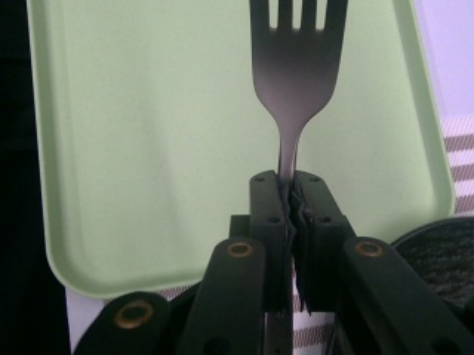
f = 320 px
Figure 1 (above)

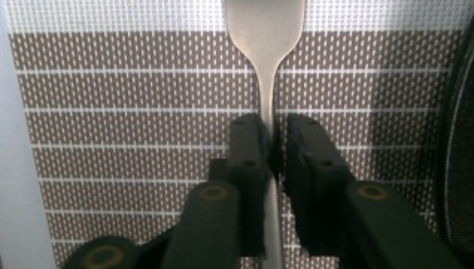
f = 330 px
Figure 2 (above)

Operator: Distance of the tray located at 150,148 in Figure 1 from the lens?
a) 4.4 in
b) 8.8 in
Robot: b)
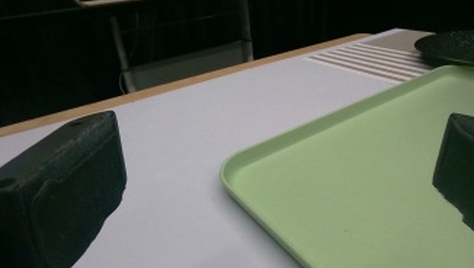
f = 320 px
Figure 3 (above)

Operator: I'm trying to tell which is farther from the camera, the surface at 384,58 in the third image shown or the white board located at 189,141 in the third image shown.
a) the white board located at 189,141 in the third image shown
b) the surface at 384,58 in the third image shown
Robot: b)
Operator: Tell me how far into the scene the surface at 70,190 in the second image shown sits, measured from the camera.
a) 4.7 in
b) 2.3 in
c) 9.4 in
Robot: a)
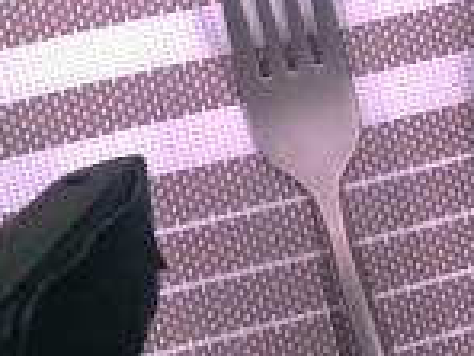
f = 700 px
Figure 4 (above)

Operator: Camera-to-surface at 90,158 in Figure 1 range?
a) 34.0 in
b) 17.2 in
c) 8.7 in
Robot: c)
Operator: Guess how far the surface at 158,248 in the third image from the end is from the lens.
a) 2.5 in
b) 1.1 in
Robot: a)
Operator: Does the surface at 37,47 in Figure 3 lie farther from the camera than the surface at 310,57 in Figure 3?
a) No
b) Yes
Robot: b)
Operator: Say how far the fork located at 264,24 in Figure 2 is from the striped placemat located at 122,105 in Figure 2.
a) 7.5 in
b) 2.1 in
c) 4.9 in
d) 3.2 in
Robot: b)
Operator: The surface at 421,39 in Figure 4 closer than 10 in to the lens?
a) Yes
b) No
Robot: a)
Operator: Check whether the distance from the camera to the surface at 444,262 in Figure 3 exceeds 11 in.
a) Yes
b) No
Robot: b)
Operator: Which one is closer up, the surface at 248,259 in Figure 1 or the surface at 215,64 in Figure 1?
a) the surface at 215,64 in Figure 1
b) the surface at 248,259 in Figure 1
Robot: b)
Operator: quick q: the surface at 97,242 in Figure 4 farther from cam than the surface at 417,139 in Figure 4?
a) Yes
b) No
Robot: b)
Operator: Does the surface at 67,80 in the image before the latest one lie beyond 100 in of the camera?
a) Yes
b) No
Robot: b)
